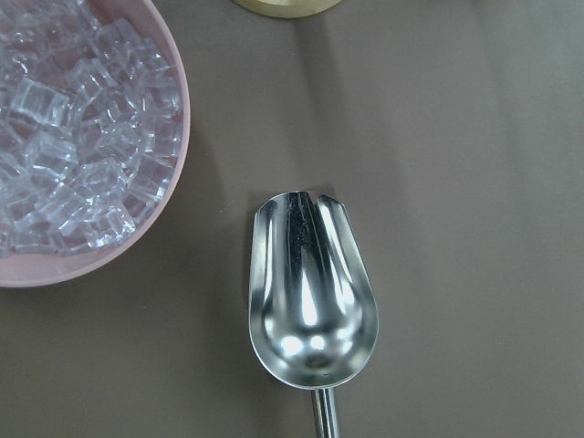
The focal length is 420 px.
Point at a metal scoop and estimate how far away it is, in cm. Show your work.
Location: (313, 307)
Edges: (249, 314), (377, 314)
Size in pixels = 377 - 249 = 128 px
Physical size ≈ 9.6 cm
Distance from the camera = focal length · physical size / size in pixels = 420 · 9.6 / 128 = 31.5 cm
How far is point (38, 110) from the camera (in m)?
0.272
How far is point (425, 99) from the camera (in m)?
0.342
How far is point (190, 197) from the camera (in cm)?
33.8
